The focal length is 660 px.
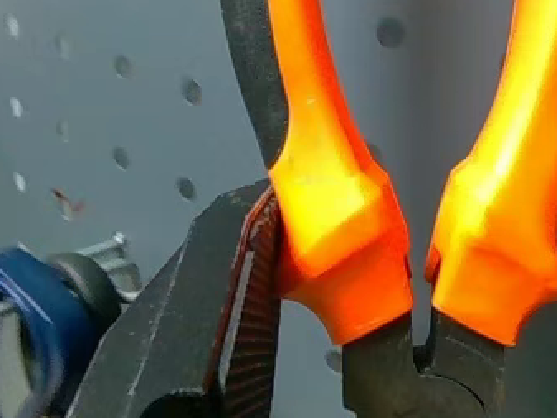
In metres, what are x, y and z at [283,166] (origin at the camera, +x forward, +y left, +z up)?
(0.082, -0.001, 0.005)

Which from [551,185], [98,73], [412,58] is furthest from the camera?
[98,73]

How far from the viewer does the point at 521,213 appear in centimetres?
7.8

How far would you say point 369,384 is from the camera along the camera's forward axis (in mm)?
90

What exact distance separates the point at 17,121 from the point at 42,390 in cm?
8.4

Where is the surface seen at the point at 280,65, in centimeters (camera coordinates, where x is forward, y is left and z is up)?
(7.8, 0.0, 1.7)

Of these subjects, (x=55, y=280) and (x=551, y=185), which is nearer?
(x=551, y=185)

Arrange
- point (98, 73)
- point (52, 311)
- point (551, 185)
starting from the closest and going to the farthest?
point (551, 185) < point (52, 311) < point (98, 73)

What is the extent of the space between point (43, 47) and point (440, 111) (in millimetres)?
114

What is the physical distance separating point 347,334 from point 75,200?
124mm

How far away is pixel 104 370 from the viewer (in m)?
0.068

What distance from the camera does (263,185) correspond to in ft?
0.289

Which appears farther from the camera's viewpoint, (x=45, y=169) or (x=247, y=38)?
(x=45, y=169)

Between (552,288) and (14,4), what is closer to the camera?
(552,288)

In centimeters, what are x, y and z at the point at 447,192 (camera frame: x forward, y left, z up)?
(8.3, -2.2, 0.2)

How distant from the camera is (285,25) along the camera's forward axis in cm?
7.7

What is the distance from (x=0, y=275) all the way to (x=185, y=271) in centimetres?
9.1

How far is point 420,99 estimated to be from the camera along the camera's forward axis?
0.121 m

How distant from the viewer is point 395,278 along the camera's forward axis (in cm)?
8.4

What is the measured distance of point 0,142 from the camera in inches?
7.97

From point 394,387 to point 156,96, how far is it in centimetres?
10.1

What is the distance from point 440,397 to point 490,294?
0.016 meters

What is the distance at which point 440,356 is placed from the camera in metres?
0.086
